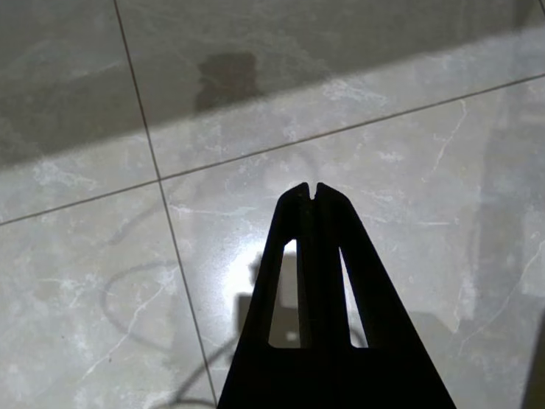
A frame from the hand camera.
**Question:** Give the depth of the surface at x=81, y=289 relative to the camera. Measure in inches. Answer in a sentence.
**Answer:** From the viewpoint of this photo, the surface at x=81, y=289 is 25.5 inches away.

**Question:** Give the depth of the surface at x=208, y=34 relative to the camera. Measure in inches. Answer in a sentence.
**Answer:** From the viewpoint of this photo, the surface at x=208, y=34 is 28.2 inches away.

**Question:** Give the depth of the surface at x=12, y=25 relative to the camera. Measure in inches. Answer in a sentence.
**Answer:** From the viewpoint of this photo, the surface at x=12, y=25 is 28.3 inches away.

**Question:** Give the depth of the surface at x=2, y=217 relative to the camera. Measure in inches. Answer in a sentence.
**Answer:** From the viewpoint of this photo, the surface at x=2, y=217 is 26.2 inches away.

